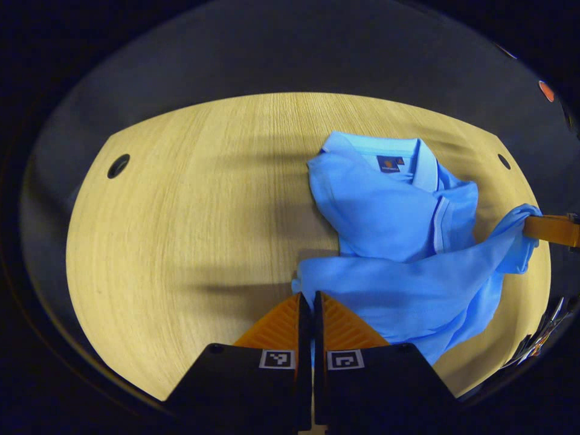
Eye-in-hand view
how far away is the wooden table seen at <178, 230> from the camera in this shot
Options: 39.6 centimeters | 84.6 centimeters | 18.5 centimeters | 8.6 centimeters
18.5 centimeters
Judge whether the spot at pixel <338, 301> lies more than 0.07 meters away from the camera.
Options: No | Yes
Yes
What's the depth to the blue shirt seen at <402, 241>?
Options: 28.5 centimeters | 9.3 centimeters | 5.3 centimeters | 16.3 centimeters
16.3 centimeters
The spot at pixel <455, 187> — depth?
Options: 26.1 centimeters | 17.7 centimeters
17.7 centimeters
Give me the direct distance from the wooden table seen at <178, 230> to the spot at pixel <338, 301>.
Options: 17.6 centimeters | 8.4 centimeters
17.6 centimeters
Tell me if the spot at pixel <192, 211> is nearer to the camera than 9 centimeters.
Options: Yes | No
No
